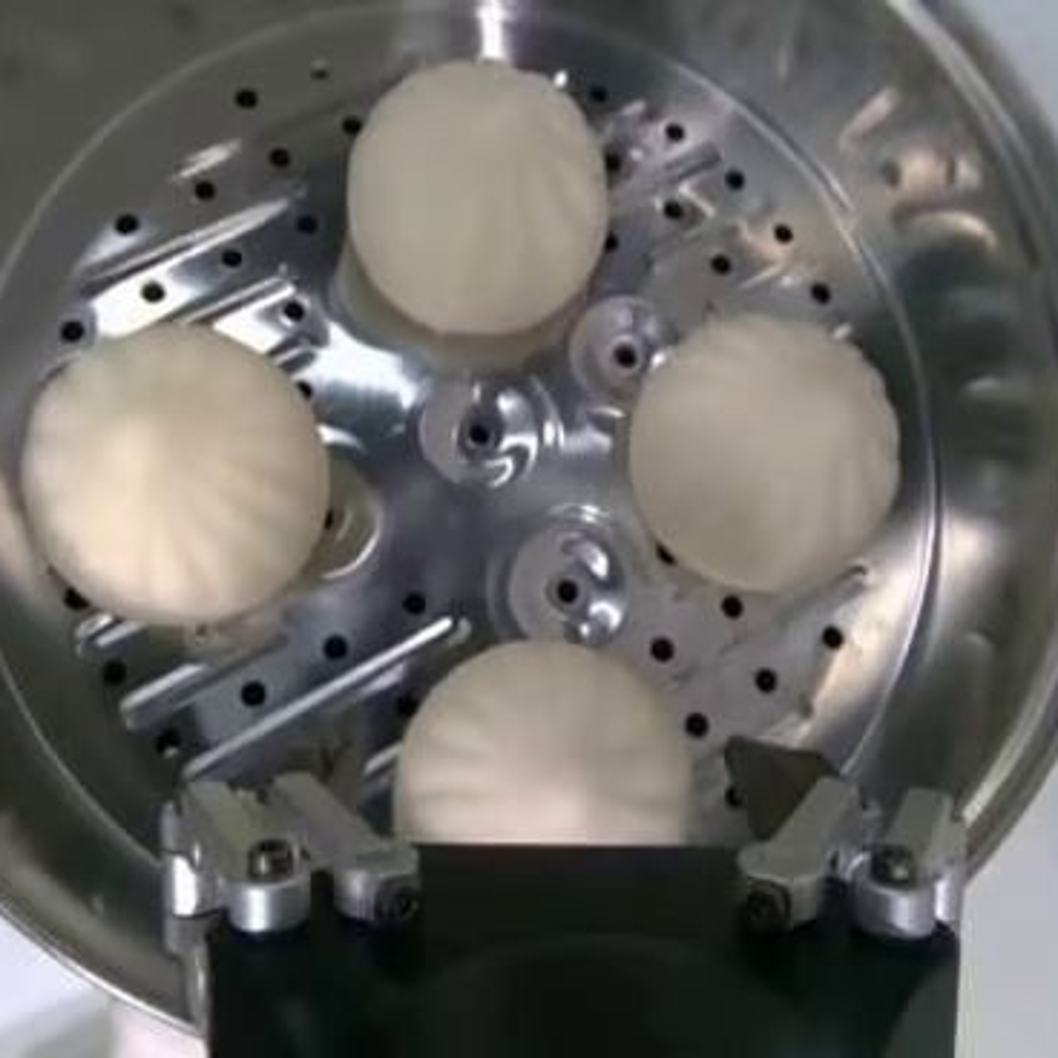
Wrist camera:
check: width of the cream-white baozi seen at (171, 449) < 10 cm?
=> yes
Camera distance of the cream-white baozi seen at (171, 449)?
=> About 21.6 cm from the camera.
